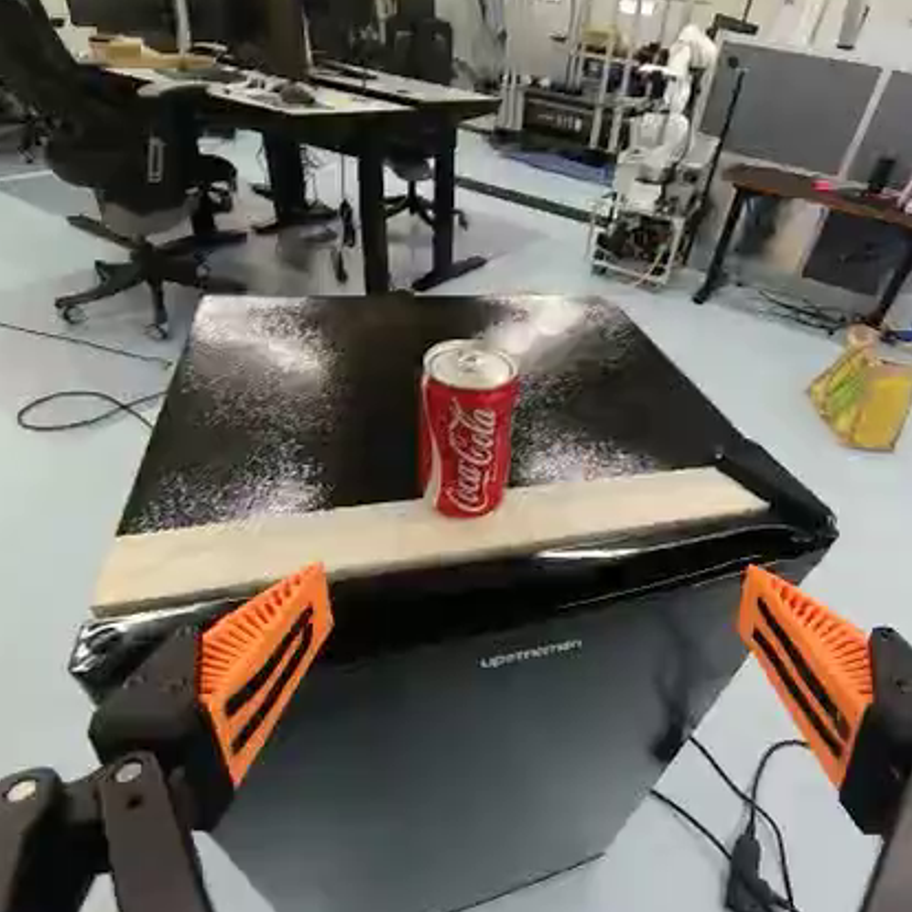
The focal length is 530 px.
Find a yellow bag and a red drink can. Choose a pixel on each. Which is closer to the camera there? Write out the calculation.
Yellow bag: at (869, 393), depth ≈ 191.3 cm
Red drink can: at (470, 432), depth ≈ 30.9 cm
Depths: 30.9 < 191.3
Closer: red drink can
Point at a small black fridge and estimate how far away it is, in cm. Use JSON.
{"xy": [468, 747], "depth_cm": 42.6}
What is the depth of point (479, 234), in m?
3.373
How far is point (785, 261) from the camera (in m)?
3.073
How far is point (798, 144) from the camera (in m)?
2.860
